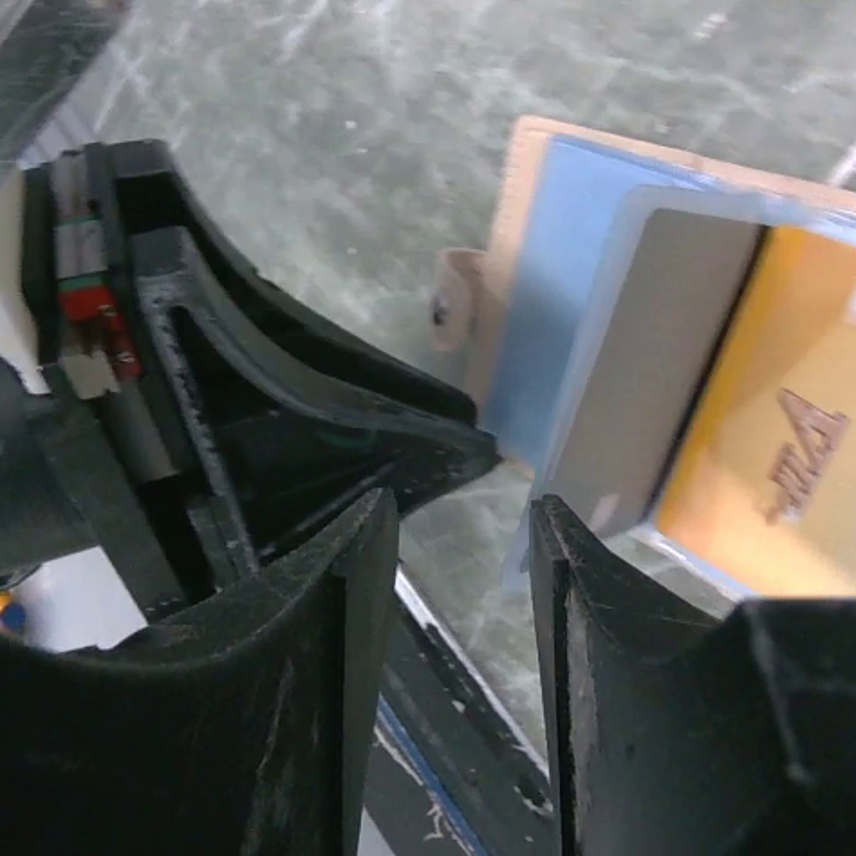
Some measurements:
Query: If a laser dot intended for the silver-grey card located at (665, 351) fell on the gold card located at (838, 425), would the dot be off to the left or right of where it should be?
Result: Right
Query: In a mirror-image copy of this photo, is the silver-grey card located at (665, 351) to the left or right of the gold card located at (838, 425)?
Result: Right
